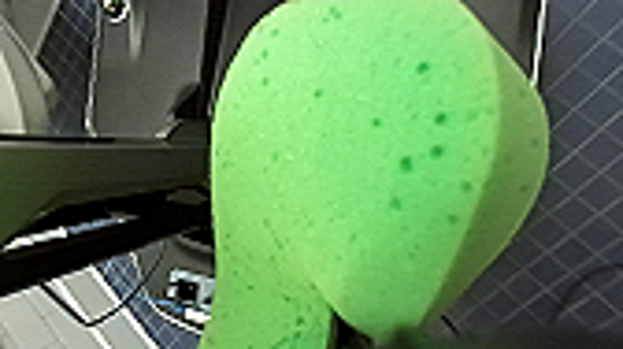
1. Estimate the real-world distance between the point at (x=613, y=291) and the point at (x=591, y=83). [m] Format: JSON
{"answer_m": 0.386}
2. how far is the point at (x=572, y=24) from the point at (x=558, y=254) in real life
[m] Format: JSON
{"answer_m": 0.407}
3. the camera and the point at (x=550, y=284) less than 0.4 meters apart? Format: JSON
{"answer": false}
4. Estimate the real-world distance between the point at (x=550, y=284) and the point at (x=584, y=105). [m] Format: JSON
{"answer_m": 0.333}
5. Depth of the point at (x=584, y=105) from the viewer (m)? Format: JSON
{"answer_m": 0.552}
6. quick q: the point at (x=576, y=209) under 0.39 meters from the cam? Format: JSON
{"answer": false}
